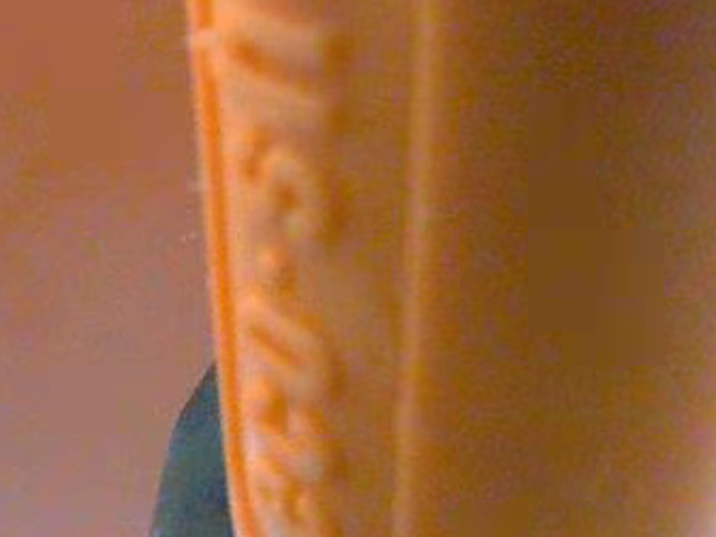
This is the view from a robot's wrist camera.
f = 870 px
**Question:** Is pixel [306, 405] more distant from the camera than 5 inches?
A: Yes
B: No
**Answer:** B

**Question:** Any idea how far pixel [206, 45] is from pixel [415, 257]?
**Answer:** 0.8 inches

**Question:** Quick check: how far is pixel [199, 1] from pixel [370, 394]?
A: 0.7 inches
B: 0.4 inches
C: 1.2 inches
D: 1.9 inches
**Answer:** C

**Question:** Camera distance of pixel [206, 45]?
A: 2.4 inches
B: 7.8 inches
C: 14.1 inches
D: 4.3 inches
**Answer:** A

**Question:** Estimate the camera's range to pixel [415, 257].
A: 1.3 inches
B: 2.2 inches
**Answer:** B

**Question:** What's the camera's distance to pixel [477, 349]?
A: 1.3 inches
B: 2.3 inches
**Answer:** B

